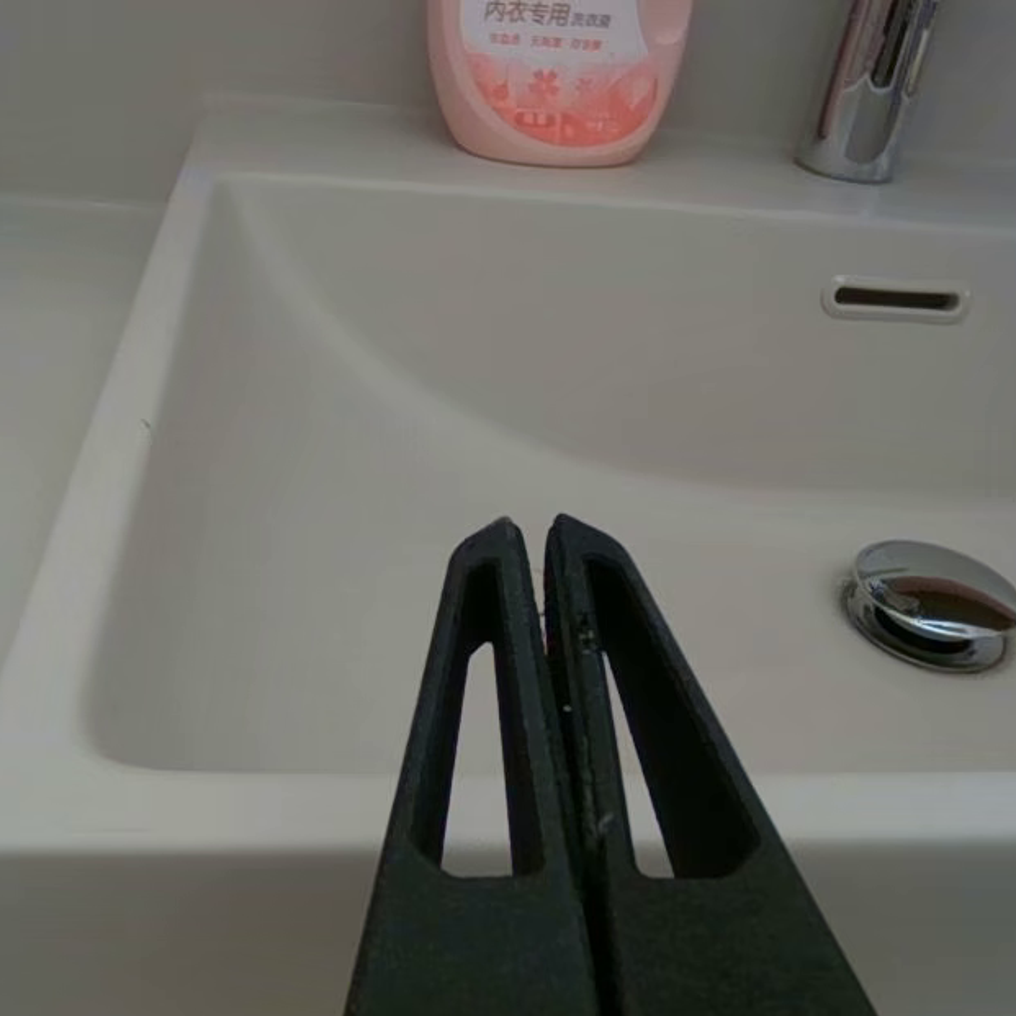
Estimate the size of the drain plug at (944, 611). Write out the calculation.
Real size ≈ 6.1 cm
Edges: (853, 572), (1008, 639)
Apparent size = √((1008 − 853)² + (639 − 572)²) = 169 px
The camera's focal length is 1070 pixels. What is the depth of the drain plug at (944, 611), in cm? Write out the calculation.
Depth = focal length × real size ÷ apparent size = 1070 × 6.1 ÷ 169 = 38.6 cm
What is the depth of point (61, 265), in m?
0.45
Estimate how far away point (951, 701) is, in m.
0.38
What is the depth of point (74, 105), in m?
0.49
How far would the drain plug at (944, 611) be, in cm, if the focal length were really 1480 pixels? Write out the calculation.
Depth = focal length × real size ÷ apparent size = 1480 × 6.1 ÷ 169 = 53.4 cm
